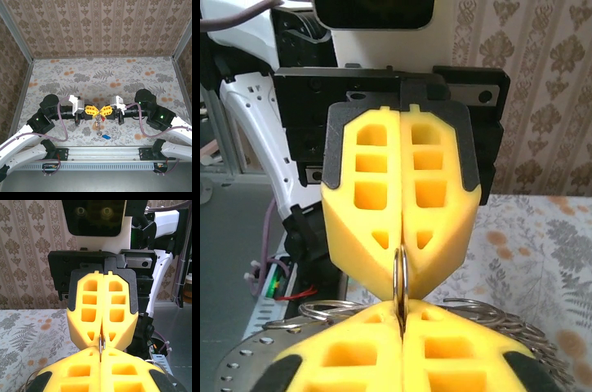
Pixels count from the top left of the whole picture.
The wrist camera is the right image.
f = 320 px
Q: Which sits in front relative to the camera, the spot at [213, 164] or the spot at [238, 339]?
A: spot at [238, 339]
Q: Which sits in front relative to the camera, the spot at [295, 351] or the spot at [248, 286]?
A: spot at [295, 351]
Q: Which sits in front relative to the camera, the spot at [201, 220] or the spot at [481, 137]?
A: spot at [481, 137]
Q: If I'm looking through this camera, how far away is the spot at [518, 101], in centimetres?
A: 67.6
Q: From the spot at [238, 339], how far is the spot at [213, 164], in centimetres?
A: 49.1
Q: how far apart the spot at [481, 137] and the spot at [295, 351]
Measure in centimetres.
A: 12.0
